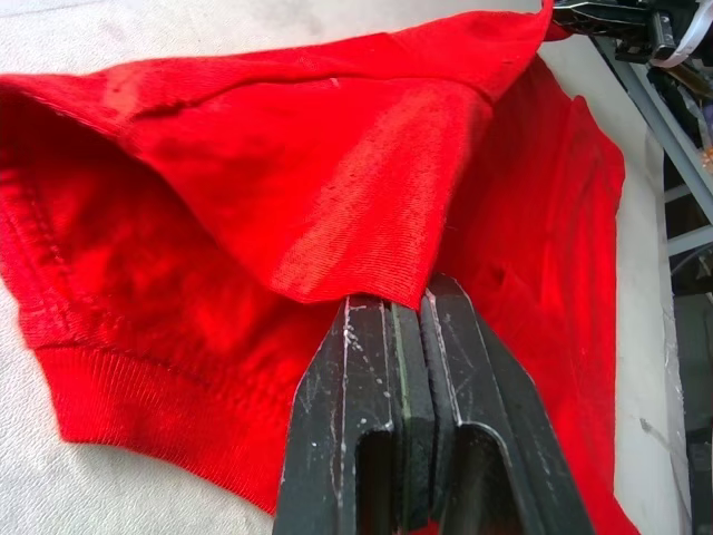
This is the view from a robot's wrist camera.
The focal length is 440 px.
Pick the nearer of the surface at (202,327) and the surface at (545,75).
The surface at (202,327) sits closer.
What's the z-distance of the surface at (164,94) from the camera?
About 10.6 cm.
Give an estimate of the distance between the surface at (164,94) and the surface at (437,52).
I get 12.9 cm.
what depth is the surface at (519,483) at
It's about 5.1 cm away.
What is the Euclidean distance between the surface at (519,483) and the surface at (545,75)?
Just about 39.0 cm.
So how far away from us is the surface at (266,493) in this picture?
10.2 cm from the camera.
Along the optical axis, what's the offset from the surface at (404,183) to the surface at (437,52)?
Approximately 9.5 cm.
